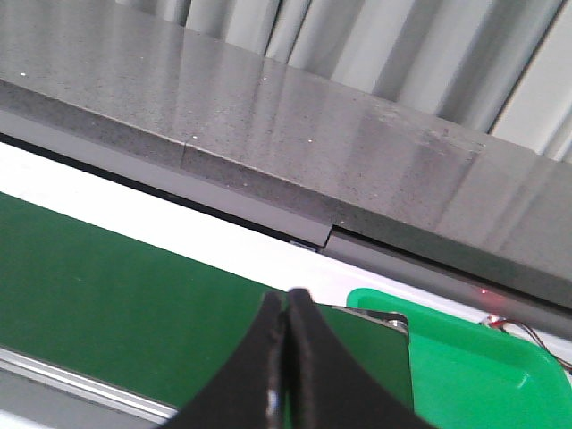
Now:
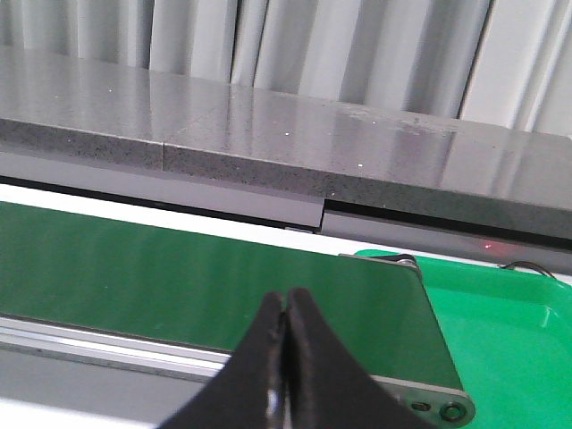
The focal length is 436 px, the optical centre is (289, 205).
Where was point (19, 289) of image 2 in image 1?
[27, 315]
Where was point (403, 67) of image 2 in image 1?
[444, 71]
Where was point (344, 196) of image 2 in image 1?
[353, 225]
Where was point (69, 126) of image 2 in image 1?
[95, 109]
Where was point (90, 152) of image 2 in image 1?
[113, 138]
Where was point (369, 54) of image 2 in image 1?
[412, 50]
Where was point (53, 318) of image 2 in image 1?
[54, 355]
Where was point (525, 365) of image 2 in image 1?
out of view
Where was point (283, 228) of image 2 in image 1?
[288, 241]
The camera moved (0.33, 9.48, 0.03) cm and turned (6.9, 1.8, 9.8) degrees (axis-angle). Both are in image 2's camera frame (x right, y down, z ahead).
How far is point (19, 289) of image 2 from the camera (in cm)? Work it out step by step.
In image 1: (27, 315)
Lens distortion: small
Corrected for the turn = (27, 315) rotated by (-6.9, -1.8, -9.8) degrees = (24, 423)
Disparity in y = 423 - 289 = 134 px
Pixels from centre = 423 - 205 = 218 px
Depth = (focal length · move down - pixels from centre · move ahead) / disparity = (436 · 9.48 - 218 · 0.03) / 134 = (4133.28 - 6.54) / 134 = 4126.74 / 134 = 30.8 cm
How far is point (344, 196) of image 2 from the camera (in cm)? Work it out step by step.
In image 1: (353, 225)
Lens distortion: small
Corrected for the turn = (353, 225) rotated by (-6.9, -1.8, -9.8) degrees = (347, 268)
Disparity in y = 268 - 196 = 72 px
Pixels from centre = 268 - 205 = 63 px
Depth = (focal length · move down - pixels from centre · move ahead) / disparity = (436 · 9.48 - 63 · 0.03) / 72 = (4133.28 - 1.89) / 72 = 4131.39 / 72 = 57.4 cm
